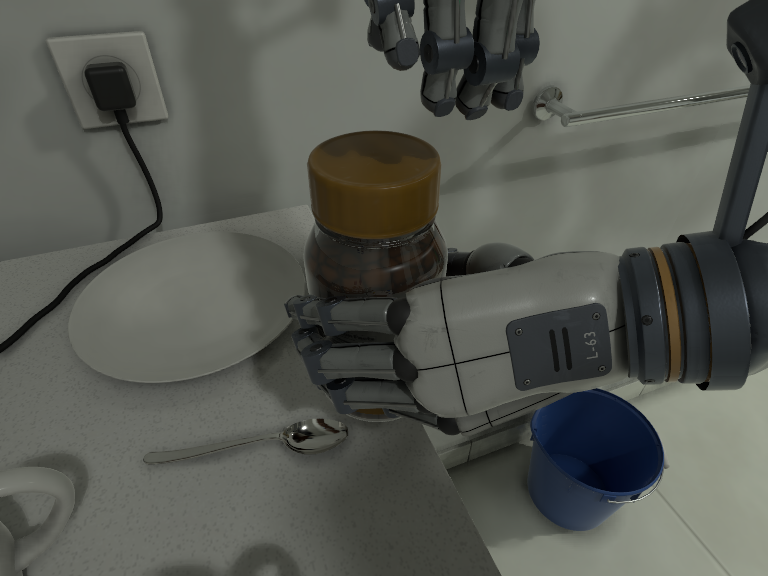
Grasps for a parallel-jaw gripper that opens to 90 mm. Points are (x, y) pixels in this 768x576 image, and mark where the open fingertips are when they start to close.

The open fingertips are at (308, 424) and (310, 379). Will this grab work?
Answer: No

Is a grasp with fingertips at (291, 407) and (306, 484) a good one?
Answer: Yes

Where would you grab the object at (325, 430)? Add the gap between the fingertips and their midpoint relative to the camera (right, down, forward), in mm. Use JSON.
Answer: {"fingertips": [[259, 464], [265, 428]], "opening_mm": 28, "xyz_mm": [-84, 110, 328]}

